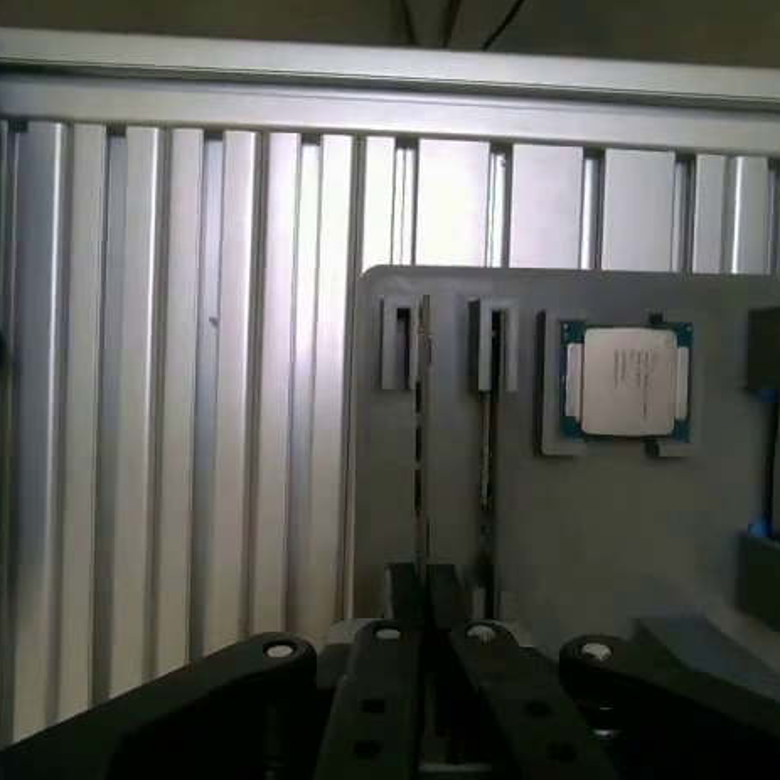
1. is the square silver processor chip at (630, 366) thinner than 1.7 centimeters across
True or false?
false
